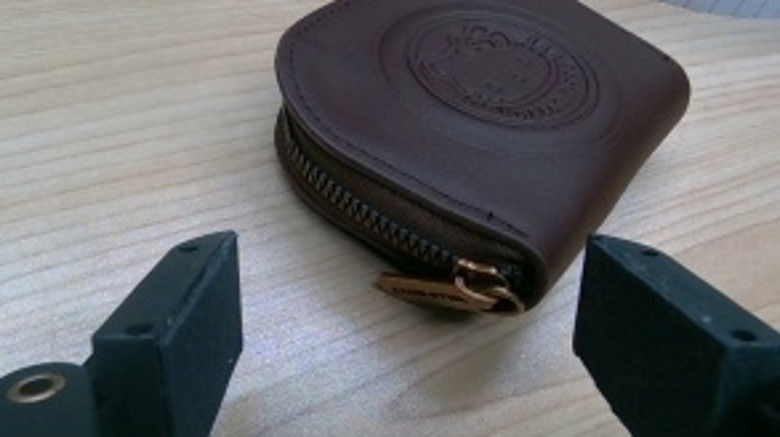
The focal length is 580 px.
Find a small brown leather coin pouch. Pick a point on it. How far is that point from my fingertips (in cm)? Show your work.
Where the fingertips would meet: at (403, 278), depth ~ 11.4 cm
Small brown leather coin pouch: at (480, 110), depth ~ 13.2 cm
Ahead = object depth - fingertip depth = 13.2 - 11.4 = 1.8 cm
Right of the fingertips ~ 1.9 cm
Down from the fingertips ~ -3.7 cm
Total distance = sqrt(ahead**2 + right**2 + down**2) = sqrt(1.8**2 + 1.9**2 + (-3.7)**2) = 4.5 cm
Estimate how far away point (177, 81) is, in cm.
16.8
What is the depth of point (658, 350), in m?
0.078
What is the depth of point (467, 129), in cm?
12.8
